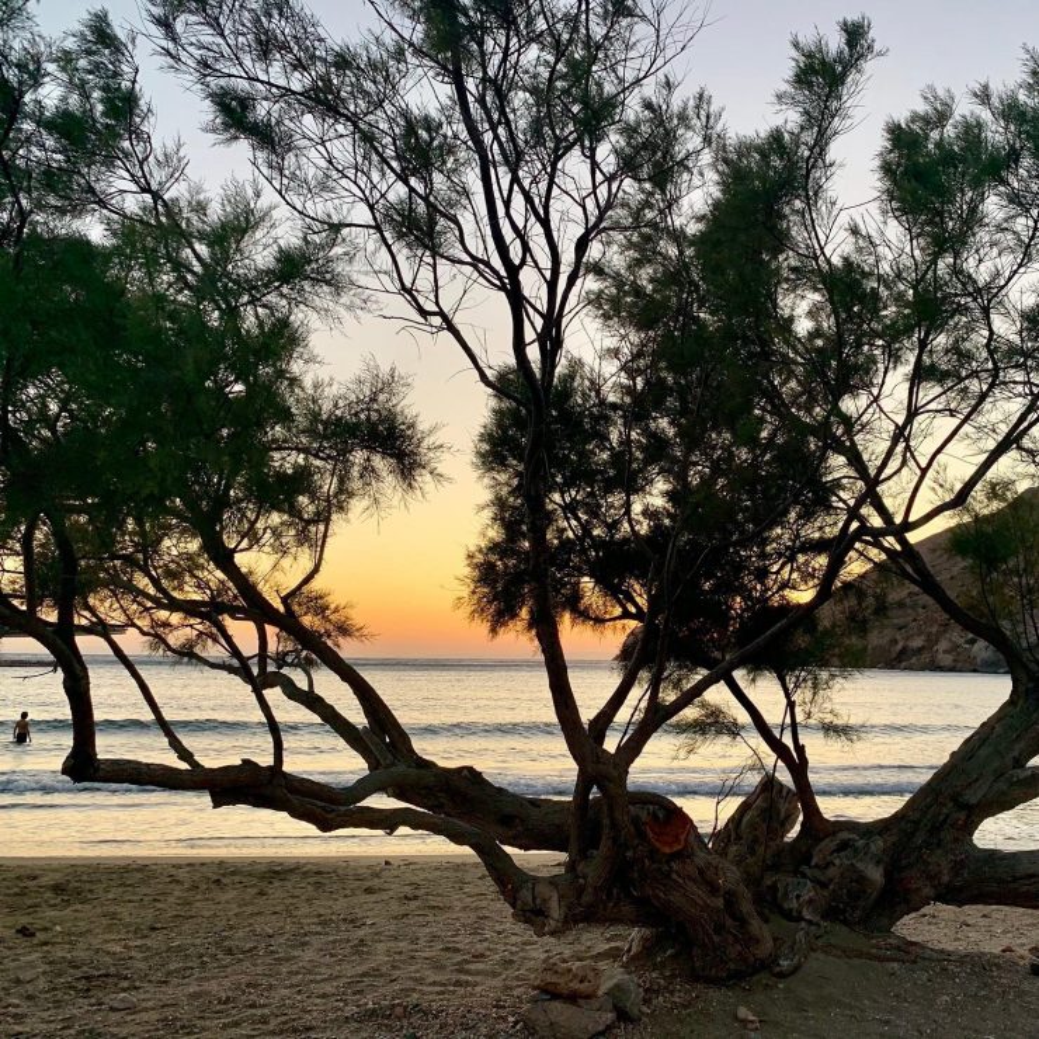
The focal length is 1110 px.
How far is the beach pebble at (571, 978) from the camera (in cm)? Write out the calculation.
Opposite edges: (535, 979), (601, 982)
Actual span: about 35.8 cm
Span in the image = sqrt((601 - 535)^2 + (982 - 979)^2) = 66 px
Depth = focal length * actual span / span in the image = 1110 * 35.8 / 66 = 602.1 cm
